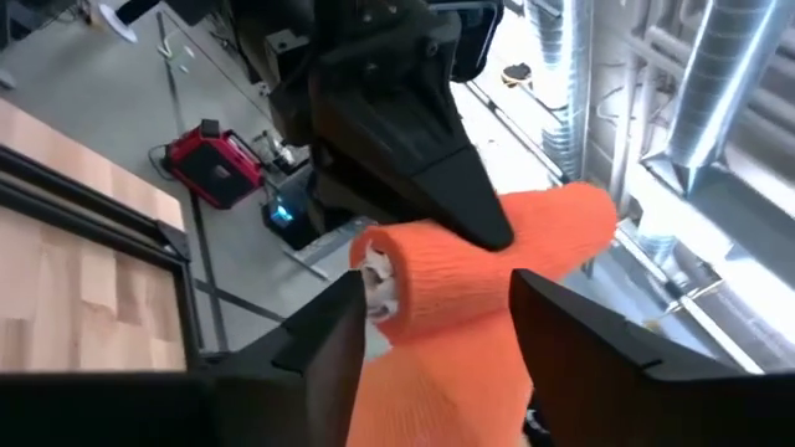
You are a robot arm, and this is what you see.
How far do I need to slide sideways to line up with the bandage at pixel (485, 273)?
Best guess: 17 millimeters right.
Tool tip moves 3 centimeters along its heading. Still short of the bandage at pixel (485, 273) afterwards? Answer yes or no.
no
